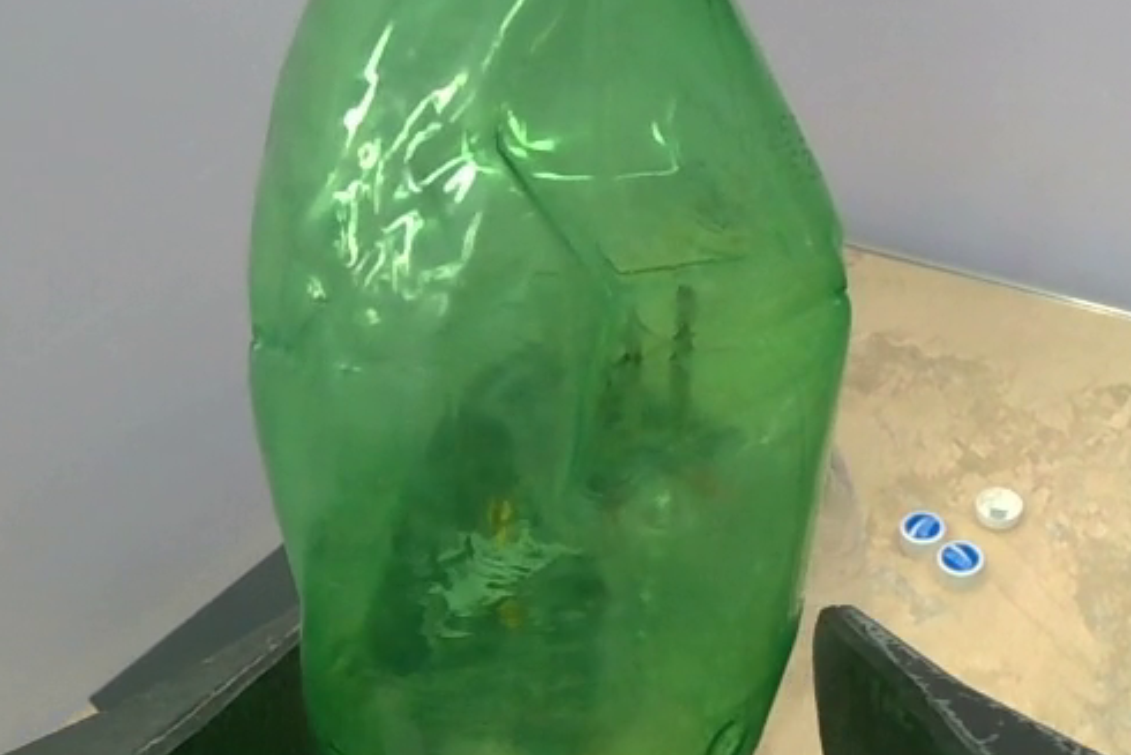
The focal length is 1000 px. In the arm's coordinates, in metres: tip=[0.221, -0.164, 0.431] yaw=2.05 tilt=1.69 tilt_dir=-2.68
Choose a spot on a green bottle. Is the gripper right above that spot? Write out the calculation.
Green bottle: pixel (550, 292)
Spot straight below the gripper: below the image
Error right in the image ≈ 0.014 m
Error up in the image ≈ -0.029 m, ignoring height (the point only appears above the landing spot because of the viewpoint)
Image right, in the arm's axes = (cos(yaw), sin(yaw)) = (cos(2.05), sin(2.05)) = (-0.461, 0.887)
Image up, in the arm's axes = (-sin(yaw), cos(yaw)) = (-0.887, -0.461)
Move = error right × image right + error up × image up = 0.014 × (-0.461, 0.887) + (-0.029) × (-0.887, -0.461) = (0.019, 0.026) m
Target = tip + move = (0.221, -0.164) + (0.019, 0.026) = (0.240, -0.138) m
Distance to move = √(0.019² + 0.026²) = 0.032 m
Lined up (within 0.02 m)? 0.032 ≥ 0.02, so no
